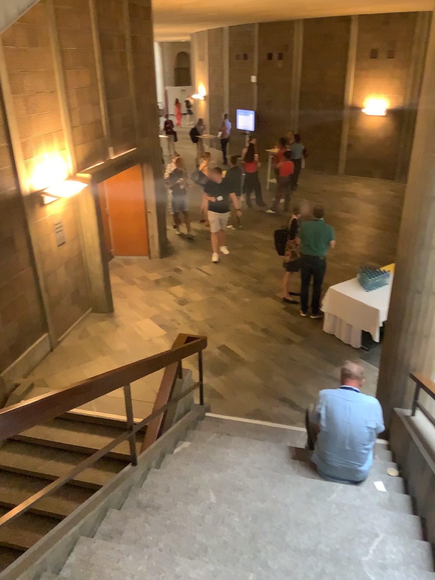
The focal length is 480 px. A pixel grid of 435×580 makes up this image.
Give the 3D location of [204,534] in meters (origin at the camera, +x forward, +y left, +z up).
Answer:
(2.81, 0.07, -1.46)

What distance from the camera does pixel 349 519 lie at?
311 centimetres

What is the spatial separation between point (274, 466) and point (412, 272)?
81.7 inches

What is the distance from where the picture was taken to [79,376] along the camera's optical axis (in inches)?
99.9

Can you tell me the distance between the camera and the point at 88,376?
2.56 m

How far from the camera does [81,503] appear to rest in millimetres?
2740

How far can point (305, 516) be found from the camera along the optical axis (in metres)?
3.10

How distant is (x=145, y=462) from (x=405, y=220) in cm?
301

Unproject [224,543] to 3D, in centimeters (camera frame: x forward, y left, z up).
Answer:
(273, -4, -148)

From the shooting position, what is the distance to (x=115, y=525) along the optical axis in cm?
275

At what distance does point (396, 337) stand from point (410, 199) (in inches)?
51.8

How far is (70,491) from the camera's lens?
9.20 ft

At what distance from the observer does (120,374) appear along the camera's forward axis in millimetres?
2912

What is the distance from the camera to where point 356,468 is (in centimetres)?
370

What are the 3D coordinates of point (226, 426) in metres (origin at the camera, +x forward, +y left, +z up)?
(4.75, -0.10, -1.41)

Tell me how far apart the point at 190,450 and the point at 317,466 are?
1.04 meters

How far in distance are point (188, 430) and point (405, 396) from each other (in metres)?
2.05
